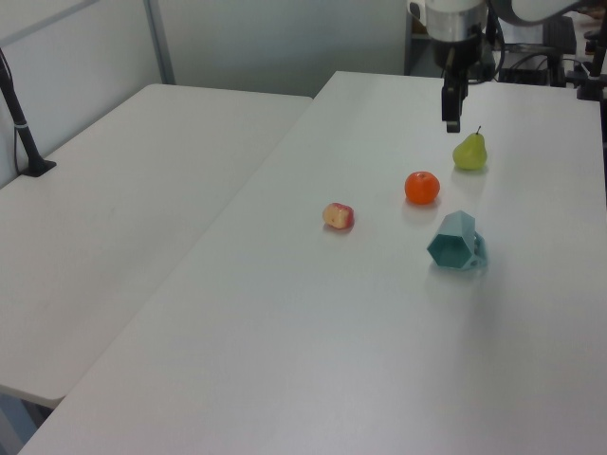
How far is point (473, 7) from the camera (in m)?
0.807
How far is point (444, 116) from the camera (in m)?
0.917
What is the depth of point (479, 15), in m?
0.821
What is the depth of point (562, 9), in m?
0.713
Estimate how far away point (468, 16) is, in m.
0.812
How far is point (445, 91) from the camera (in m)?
0.887
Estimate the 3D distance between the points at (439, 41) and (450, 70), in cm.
4.8
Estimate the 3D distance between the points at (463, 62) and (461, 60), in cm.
0.6
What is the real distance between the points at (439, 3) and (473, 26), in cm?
6.2
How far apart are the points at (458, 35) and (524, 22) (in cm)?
12.2
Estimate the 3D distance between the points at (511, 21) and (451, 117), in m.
0.202
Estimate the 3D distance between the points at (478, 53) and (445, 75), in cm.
6.3
